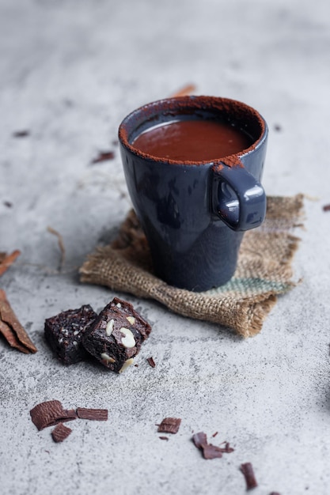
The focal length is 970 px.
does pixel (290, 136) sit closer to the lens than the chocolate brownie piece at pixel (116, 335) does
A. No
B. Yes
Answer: A.
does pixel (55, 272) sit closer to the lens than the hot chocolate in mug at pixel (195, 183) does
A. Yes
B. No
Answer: B.
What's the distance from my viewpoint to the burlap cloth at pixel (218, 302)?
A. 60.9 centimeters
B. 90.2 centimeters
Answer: A.
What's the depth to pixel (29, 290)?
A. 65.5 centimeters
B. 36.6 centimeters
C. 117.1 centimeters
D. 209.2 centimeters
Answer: A.
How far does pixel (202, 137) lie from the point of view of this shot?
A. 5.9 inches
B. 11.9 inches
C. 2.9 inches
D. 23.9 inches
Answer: D.
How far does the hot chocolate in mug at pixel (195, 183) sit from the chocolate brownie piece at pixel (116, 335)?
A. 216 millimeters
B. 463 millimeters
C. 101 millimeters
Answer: C.
